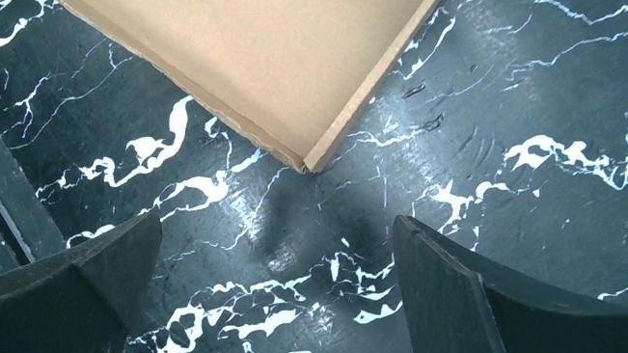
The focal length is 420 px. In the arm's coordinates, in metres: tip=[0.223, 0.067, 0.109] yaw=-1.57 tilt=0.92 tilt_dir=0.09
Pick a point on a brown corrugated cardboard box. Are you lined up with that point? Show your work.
Brown corrugated cardboard box: pixel (275, 21)
Going straight down, the gripper lands at: (300, 211)
Error right in the image: about -0.013 m
Error up in the image: about 0.112 m
Image right, in the arm's axes = (cos(yaw), sin(yaw)) = (cos(-1.57), sin(-1.57)) = (0.001, -1.000)
Image up, in the arm's axes = (-sin(yaw), cos(yaw)) = (1.000, 0.001)
Move = error right * image right + error up * image up = -0.013 * (0.001, -1.000) + 0.112 * (1.000, 0.001) = (0.112, 0.013) m
Goal = tip + move = (0.223, 0.067) + (0.112, 0.013) = (0.335, 0.080) m
Distance to move = sqrt(0.112^2 + 0.013^2) = 0.113 m
Lined up (within 0.02 m)? 0.113 >= 0.02, so no
